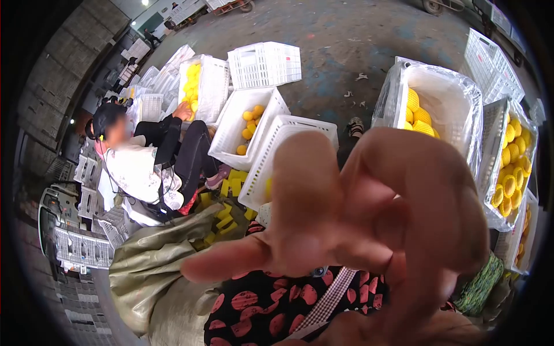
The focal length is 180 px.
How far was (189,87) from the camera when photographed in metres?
0.997

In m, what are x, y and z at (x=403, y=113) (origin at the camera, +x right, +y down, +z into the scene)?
(0.368, -0.158, 0.418)

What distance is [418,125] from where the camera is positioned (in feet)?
1.498

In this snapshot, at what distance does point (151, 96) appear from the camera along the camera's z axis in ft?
4.286

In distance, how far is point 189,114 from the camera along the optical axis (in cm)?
88.9

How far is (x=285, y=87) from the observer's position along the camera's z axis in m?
1.161

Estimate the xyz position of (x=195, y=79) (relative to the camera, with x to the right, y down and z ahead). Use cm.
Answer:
(-53.3, -54.9, 93.7)

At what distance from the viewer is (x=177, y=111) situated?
904mm

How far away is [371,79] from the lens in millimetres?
981

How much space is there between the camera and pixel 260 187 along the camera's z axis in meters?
0.831

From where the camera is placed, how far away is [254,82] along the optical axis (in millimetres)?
902
